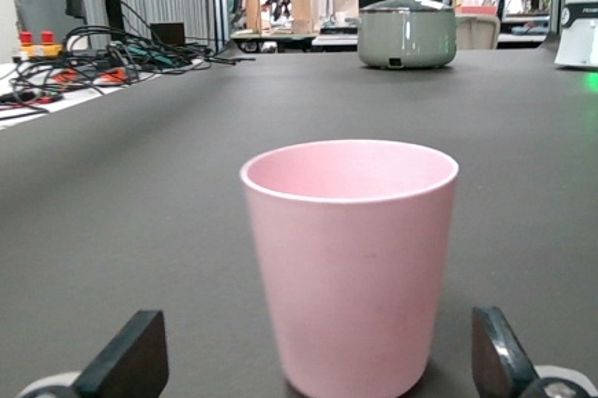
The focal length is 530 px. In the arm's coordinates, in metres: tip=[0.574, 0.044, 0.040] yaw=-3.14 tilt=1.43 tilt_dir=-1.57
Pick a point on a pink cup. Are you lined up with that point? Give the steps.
Pink cup: pixel (349, 214)
Where the gripper would land if lowered straight down: (323, 345)
Offset right in the image ≈ 0.010 m
Offset up in the image ≈ 0.001 m
Image right, in the arm's axes = (cos(yaw), sin(yaw)) = (cos(-3.14), sin(-3.14)) = (-1.000, -0.002)
Image up, in the arm's axes = (-sin(yaw), cos(yaw)) = (0.002, -1.000)
Move = offset right × image right + offset up × image up = 0.010 × (-1.000, -0.002) + 0.001 × (0.002, -1.000) = (-0.010, -0.001) m
Goal = tip + move = (0.574, 0.044) + (-0.010, -0.001) = (0.564, 0.043) m
Length of the move = √((-0.010)² + (-0.001)²) = 0.010 m
Lined up (within 0.02 m)? 0.010 < 0.02, so yes
